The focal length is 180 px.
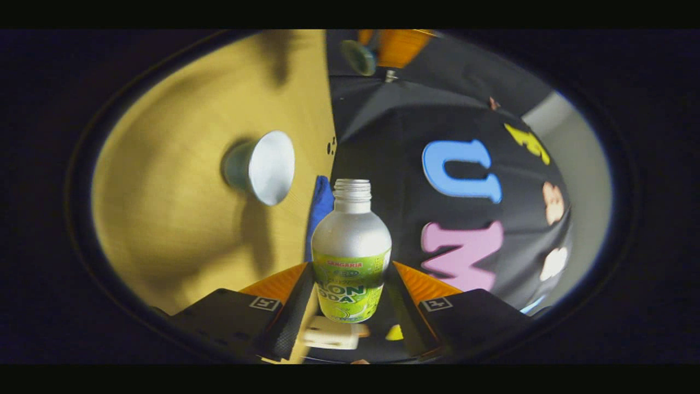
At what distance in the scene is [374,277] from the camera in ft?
0.406

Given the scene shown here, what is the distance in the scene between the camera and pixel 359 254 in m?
0.113

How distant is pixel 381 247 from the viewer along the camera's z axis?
0.119m

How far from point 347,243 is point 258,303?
0.225ft

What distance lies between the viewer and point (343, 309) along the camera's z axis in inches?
5.14

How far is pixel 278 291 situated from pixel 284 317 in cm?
2.8

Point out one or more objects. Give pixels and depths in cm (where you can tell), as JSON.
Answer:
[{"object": "uncapped bottle", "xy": [350, 246], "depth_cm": 11.3}, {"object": "blue cloth", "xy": [320, 205]}, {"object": "cup", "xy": [262, 167]}]

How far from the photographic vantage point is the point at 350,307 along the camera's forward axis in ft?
0.423

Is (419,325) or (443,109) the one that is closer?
(419,325)

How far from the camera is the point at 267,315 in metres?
0.064

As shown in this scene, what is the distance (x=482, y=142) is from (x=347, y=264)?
73.5 centimetres

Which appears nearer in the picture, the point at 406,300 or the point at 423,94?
the point at 406,300

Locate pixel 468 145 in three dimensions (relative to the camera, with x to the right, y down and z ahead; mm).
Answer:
(461, -290, 510)

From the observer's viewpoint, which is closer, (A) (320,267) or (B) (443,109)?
(A) (320,267)

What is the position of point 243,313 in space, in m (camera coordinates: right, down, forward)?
(-0.048, 0.053, 0.062)

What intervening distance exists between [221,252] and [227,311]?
0.093m

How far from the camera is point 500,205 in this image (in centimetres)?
48.1

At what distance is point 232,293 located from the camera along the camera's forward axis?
7.7cm
